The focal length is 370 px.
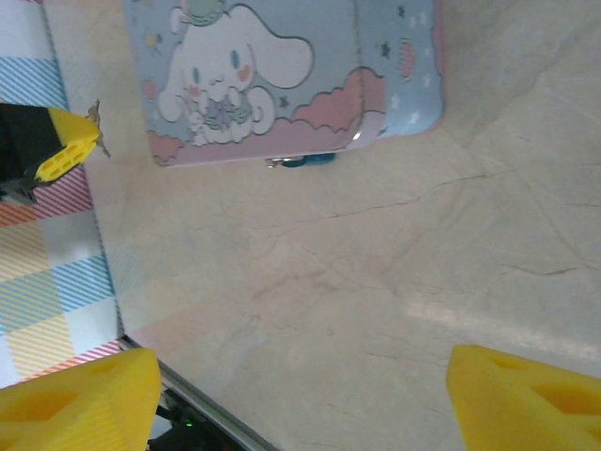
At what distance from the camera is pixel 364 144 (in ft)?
0.472

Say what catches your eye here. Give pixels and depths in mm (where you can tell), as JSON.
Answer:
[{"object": "tin", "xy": [282, 75], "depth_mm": 151}, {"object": "padlock", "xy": [305, 160]}]

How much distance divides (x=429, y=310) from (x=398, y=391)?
70mm

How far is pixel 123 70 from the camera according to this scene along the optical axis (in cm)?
41.9

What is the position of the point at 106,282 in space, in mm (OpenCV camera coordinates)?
(-366, 107, 709)

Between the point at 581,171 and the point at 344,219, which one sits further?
the point at 344,219

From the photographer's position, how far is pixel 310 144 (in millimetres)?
149

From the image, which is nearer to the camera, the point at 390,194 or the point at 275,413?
the point at 390,194

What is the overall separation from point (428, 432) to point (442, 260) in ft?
0.396

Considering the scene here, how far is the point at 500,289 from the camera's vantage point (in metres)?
0.184

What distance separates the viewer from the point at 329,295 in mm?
271

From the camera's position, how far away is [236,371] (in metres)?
0.404

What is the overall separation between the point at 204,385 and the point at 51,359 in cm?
36.3

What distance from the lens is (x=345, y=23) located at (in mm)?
125

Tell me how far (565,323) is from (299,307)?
18.1 cm

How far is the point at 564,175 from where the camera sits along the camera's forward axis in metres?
0.154

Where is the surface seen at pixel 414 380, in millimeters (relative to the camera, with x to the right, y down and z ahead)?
(76, 98, 235)
